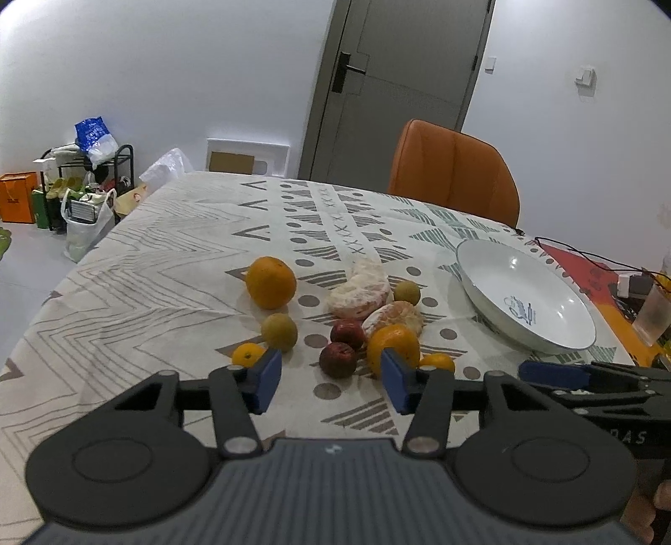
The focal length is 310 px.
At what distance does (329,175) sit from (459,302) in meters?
1.530

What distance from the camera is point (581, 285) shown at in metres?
0.486

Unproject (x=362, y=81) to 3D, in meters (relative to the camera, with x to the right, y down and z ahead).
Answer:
(0.155, -1.061, 1.418)

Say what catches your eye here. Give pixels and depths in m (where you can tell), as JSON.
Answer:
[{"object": "rack", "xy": [131, 166], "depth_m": 1.436}, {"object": "patterned cloth", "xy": [167, 272], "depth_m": 0.253}, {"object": "glass", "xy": [653, 314]}, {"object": "empty white plate", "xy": [503, 276], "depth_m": 0.377}, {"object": "orange chair", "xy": [453, 175], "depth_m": 0.838}]

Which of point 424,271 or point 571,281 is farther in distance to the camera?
point 571,281

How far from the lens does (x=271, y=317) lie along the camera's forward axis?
0.216m

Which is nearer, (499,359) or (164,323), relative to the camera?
(164,323)

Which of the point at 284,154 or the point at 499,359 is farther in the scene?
the point at 284,154

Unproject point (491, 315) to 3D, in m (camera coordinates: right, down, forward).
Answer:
(0.153, 0.034, 0.273)

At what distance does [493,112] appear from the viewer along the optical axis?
132.1 cm

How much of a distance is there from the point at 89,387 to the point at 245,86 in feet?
5.435

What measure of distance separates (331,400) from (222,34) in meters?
1.758

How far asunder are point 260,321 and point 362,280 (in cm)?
10.3

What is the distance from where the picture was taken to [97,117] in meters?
1.249

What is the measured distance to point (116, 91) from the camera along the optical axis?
1197mm

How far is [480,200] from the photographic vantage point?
86.4 centimetres

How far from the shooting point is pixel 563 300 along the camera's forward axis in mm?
338

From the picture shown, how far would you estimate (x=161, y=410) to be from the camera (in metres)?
0.069
